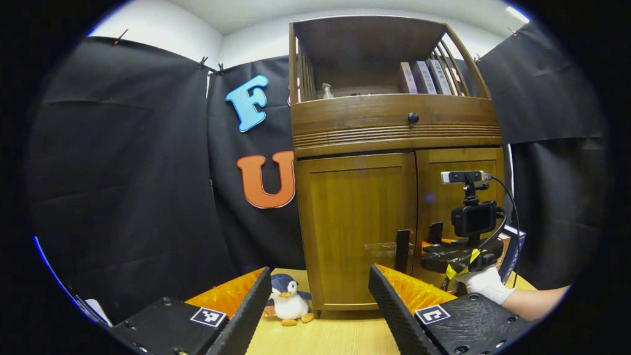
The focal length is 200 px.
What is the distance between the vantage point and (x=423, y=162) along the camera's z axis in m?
0.377

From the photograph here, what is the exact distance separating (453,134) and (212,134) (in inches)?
39.95

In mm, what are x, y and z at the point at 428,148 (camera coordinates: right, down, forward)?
(246, -75, 373)

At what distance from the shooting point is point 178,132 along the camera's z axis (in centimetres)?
71.1

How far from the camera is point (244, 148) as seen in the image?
36.18 inches

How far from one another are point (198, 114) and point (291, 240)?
0.854 meters

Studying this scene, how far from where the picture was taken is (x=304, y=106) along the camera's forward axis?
0.417m

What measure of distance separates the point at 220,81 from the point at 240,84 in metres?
0.152

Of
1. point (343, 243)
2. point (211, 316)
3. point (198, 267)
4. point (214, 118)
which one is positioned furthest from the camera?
point (214, 118)

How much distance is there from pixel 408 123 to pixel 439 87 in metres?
0.377

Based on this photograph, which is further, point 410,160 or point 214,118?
point 214,118

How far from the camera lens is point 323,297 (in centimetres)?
46.2

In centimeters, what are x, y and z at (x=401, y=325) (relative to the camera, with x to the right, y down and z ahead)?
(4.3, 8.5, 6.5)

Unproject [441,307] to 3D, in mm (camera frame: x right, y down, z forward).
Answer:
(61, 71, 60)

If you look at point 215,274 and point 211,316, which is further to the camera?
point 215,274

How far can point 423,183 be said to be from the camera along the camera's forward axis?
1.252 ft

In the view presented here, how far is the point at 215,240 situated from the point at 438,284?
0.937 metres

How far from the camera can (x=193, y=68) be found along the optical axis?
2.439ft

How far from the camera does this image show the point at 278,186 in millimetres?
909

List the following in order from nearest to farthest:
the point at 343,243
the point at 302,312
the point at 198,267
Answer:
the point at 343,243 < the point at 302,312 < the point at 198,267

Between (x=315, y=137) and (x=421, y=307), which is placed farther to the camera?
(x=315, y=137)

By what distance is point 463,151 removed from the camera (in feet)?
1.158

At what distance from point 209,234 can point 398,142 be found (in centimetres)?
88.7
